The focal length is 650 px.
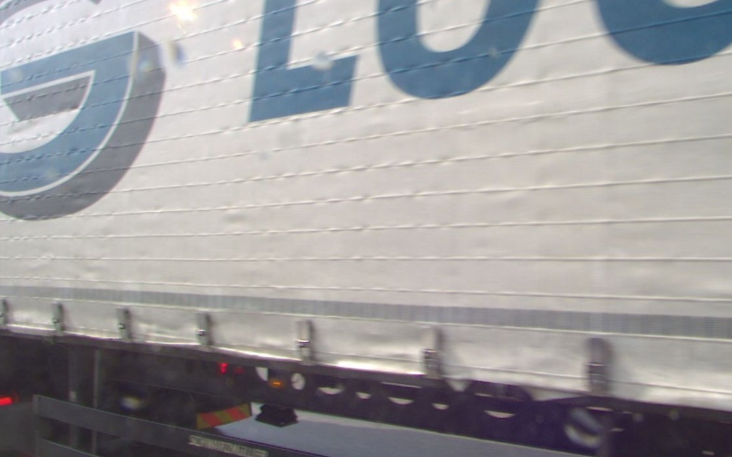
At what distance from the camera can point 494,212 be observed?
1943mm

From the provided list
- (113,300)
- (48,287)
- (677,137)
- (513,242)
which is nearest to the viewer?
(677,137)

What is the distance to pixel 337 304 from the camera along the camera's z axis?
2184mm

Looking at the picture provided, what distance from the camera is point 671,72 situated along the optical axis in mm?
1608

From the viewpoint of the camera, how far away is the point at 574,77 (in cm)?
183

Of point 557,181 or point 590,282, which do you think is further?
point 557,181

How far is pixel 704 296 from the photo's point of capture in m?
1.50

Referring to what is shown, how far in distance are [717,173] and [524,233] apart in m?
0.57

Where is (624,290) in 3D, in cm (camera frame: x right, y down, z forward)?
(71, 16, 170)

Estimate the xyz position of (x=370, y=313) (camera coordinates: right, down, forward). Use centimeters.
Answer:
(2, 27, 210)

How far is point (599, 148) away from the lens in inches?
68.8

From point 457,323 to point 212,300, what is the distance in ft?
3.57

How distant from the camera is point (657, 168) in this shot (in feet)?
5.11

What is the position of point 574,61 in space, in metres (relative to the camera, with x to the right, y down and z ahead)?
(0.59, -0.46, 1.81)

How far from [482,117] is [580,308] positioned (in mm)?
665

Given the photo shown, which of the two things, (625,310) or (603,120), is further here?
(603,120)

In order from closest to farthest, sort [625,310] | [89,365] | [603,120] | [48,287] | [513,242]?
[625,310]
[603,120]
[513,242]
[48,287]
[89,365]

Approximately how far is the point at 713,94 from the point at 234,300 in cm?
177

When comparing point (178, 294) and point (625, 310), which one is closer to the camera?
point (625, 310)

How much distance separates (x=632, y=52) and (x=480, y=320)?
833 mm

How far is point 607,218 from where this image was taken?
5.64ft

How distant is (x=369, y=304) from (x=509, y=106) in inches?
29.5

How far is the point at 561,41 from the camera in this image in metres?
1.82
